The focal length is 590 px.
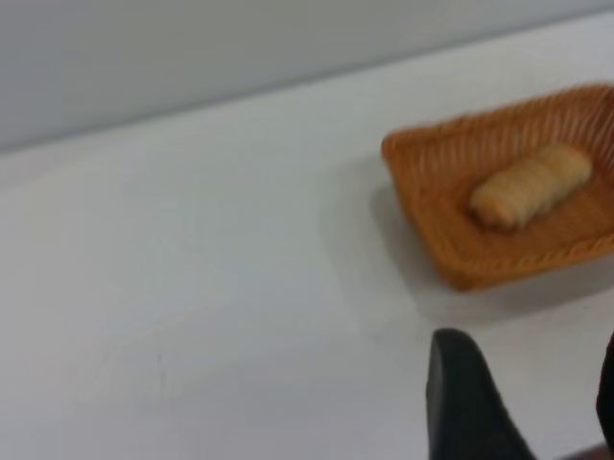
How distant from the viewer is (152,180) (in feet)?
2.309

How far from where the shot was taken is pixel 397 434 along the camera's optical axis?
50.6cm

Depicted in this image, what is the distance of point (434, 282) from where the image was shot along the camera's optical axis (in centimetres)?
60.2

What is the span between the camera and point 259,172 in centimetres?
70.8

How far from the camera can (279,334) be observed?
57.0 centimetres

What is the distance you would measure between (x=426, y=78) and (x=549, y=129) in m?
0.199

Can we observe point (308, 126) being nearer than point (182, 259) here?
No

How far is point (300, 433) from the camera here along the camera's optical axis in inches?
20.05

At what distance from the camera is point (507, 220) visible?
1.996 feet

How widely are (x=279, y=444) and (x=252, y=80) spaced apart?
1.725 ft

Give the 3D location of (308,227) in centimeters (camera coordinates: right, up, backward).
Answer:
(-0.6, 1.1, -65.1)

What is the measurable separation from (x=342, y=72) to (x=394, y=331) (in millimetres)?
423

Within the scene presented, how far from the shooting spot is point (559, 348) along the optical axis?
55.2 cm

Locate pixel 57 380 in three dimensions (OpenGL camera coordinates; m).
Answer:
(-0.236, -0.133, -0.546)

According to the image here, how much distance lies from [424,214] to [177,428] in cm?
30.2

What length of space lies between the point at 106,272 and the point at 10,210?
15.9 cm

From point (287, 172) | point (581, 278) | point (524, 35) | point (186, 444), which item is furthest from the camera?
point (524, 35)

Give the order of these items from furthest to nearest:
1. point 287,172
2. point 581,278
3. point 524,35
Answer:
point 524,35 → point 287,172 → point 581,278

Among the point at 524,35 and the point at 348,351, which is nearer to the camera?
the point at 348,351

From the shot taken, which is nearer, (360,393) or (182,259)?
(360,393)

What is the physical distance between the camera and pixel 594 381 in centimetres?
53.0

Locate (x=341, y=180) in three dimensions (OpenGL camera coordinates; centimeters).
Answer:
(3.3, 6.7, -69.4)

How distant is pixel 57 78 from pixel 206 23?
19.8 cm
